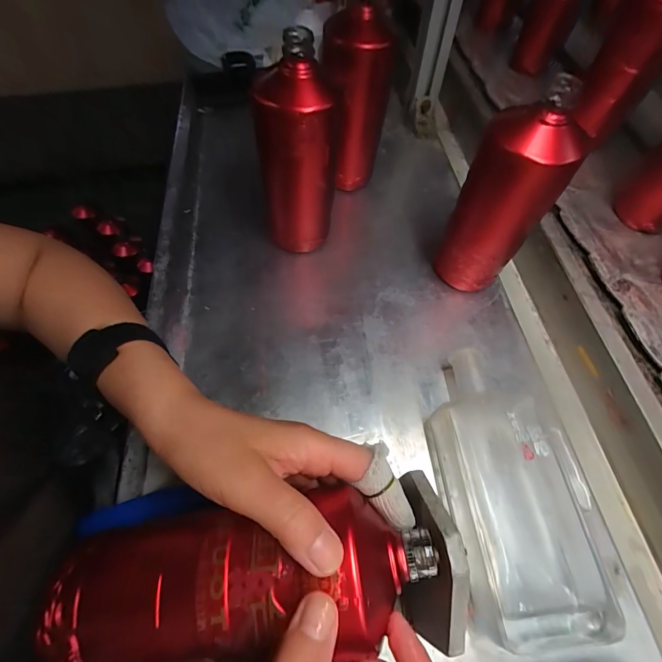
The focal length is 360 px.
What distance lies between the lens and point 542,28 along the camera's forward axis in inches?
25.88

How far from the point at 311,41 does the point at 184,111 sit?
415mm

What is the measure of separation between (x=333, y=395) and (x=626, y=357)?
0.962ft

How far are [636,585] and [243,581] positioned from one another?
35.8cm

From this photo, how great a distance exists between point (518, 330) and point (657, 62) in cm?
39.1

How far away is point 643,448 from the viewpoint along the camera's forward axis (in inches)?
13.42

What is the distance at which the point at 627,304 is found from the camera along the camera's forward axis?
1.318ft

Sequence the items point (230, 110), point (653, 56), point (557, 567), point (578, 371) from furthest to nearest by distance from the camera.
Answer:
point (230, 110)
point (653, 56)
point (578, 371)
point (557, 567)

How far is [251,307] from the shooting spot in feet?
1.371

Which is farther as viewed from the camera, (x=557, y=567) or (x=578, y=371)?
(x=578, y=371)

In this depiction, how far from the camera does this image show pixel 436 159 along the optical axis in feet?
1.912

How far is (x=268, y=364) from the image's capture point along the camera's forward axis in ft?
1.266

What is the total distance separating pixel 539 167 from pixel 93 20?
3.785 ft

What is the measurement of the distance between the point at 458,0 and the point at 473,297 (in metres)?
0.473

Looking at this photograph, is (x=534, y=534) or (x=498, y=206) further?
(x=498, y=206)

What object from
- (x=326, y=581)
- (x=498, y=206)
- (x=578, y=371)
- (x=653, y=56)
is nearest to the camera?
(x=326, y=581)

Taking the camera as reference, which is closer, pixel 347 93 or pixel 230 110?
pixel 347 93

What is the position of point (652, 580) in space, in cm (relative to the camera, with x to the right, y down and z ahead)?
(28.3, 22.0, 31.8)

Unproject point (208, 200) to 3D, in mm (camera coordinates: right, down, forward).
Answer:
(-178, -189, 525)

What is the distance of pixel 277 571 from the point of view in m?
0.178

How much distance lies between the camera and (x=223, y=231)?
48.1 centimetres

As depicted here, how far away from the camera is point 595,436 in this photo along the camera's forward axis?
1.280 ft

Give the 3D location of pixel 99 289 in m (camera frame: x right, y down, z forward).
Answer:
(-0.189, -0.034, 0.295)
